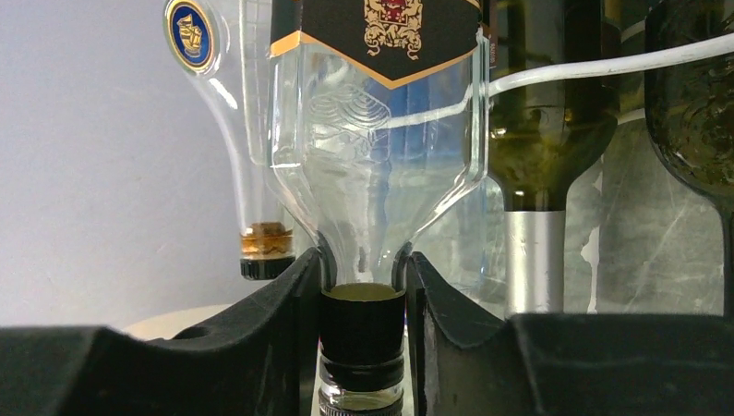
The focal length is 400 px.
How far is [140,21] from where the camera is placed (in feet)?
1.833

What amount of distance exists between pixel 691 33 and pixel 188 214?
2.011ft

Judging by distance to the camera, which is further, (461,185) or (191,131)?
(191,131)

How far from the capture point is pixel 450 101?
0.111m

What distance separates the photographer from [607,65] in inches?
4.15

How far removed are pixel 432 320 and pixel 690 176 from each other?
11.1cm

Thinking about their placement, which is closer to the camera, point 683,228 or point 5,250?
point 683,228

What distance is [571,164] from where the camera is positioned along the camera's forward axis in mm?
178

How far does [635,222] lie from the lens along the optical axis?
195mm

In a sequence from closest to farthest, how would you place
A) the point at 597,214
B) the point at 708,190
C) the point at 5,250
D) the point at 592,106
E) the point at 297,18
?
the point at 297,18, the point at 708,190, the point at 592,106, the point at 597,214, the point at 5,250

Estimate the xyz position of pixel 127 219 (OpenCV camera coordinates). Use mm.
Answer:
(-331, 16, 565)

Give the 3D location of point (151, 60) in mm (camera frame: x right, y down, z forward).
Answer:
(-300, -206, 568)

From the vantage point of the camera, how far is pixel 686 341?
0.031m

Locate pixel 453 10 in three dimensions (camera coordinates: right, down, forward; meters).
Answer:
(0.024, -0.054, 0.108)

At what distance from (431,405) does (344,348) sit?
0.123 feet

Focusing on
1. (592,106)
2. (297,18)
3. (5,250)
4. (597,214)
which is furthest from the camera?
(5,250)

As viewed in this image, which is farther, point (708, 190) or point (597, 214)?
point (597, 214)

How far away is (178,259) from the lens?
1.977 ft

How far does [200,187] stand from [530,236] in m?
0.537

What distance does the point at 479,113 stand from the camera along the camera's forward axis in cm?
11.5

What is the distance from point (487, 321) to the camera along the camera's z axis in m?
0.080

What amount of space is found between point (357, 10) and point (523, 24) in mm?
93

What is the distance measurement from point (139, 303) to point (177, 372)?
623mm
